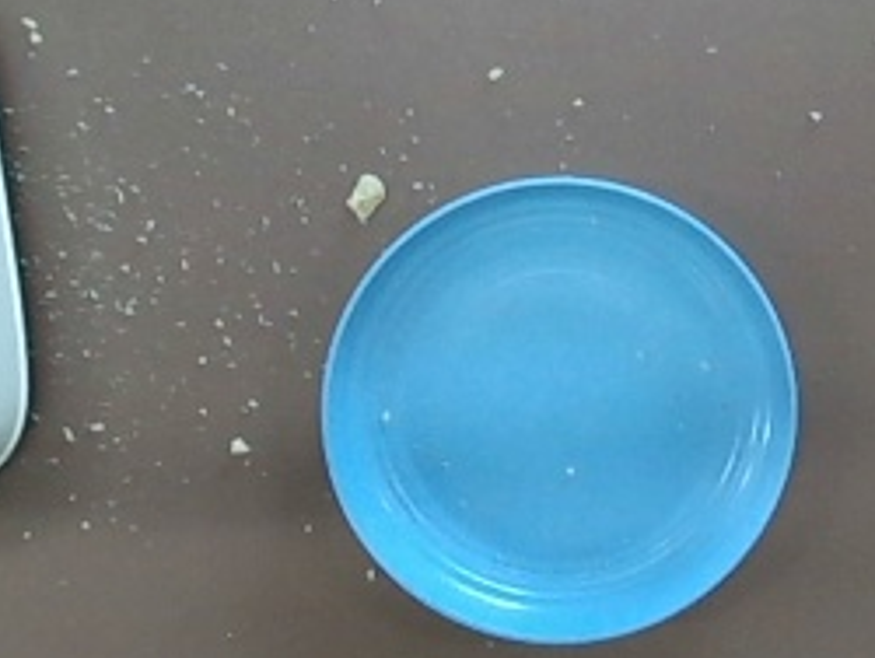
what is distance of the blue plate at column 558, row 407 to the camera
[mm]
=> approx. 585 millimetres
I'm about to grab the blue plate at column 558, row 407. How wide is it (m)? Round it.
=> approx. 0.20 metres
